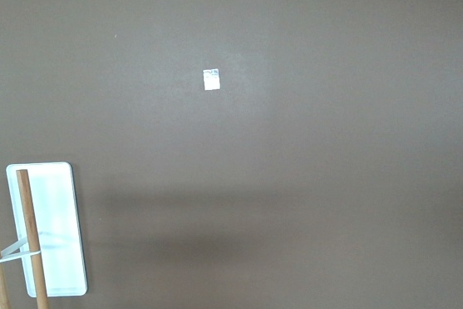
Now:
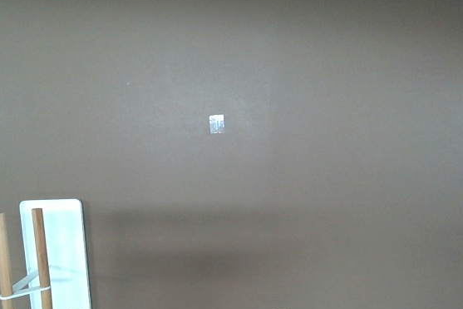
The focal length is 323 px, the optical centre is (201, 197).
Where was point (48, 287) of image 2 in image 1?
[38, 252]
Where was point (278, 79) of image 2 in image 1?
[277, 29]
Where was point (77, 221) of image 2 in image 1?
[67, 185]
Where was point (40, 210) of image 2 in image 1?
[25, 171]
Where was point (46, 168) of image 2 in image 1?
[32, 130]
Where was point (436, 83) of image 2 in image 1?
[450, 30]
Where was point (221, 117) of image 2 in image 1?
[216, 71]
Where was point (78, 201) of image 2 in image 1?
[67, 165]
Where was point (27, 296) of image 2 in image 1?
[17, 260]
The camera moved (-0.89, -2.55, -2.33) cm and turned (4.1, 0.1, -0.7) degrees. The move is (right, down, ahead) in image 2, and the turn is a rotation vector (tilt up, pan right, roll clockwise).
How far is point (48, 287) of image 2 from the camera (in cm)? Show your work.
In image 1: (38, 252)
Lens distortion: small
With the camera's turn undone = (38, 252) rotated by (-4.1, -0.1, 0.7) degrees = (34, 274)
Parallax in x = 34 − 48 = -14 px
Pixels from centre = 34 − 201 = -167 px
Depth = (focal length × move right − pixels from centre × move ahead) ÷ parallax = (323 × (-0.89) − (-167) × (-2.33)) ÷ (-14) = (-287.47 − 389.11) ÷ (-14) = -676.58 ÷ (-14) = 48.3 cm
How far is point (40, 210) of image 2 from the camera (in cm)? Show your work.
In image 1: (25, 171)
Lens distortion: small
With the camera's turn undone = (25, 171) rotated by (-4.1, -0.1, 0.7) degrees = (25, 192)
Parallax in y = 192 − 210 = -18 px
Pixels from centre = 192 − 197 = -5 px
Depth = (focal length × move down − pixels from centre × move ahead) ÷ parallax = (323 × (-2.55) − (-5) × (-2.33)) ÷ (-18) = (-823.65 − 11.65) ÷ (-18) = -835.3 ÷ (-18) = 46.4 cm
